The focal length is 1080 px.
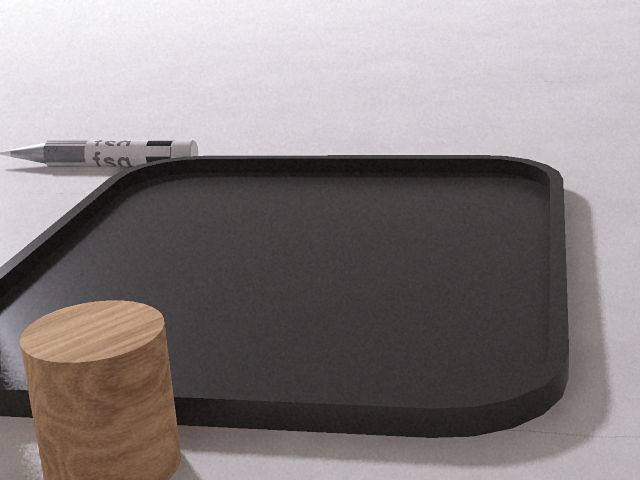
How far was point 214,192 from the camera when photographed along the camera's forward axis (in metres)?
0.666

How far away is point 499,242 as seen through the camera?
0.558 m

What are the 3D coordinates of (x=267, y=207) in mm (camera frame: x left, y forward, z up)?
(31, 633, 19)

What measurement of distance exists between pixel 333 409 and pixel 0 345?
169 mm

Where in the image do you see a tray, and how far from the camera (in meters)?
(322, 288), 0.516 meters

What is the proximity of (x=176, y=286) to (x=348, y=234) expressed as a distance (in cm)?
10.4

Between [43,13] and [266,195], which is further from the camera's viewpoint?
[43,13]

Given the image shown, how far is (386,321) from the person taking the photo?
0.478 metres

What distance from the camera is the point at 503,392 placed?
394 millimetres

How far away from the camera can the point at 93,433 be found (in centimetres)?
35.4

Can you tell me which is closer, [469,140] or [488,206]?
[488,206]

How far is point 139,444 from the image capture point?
0.362 meters

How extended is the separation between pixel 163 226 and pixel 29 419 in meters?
0.208

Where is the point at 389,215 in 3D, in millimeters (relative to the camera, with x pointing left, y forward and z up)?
(-39, 607, 14)

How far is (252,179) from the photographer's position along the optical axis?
0.686m

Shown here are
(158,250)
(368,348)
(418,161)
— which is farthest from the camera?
(418,161)

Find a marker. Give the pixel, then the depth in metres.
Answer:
[104, 152], 0.733 metres

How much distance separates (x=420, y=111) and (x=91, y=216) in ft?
0.995

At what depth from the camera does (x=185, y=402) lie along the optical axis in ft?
1.331
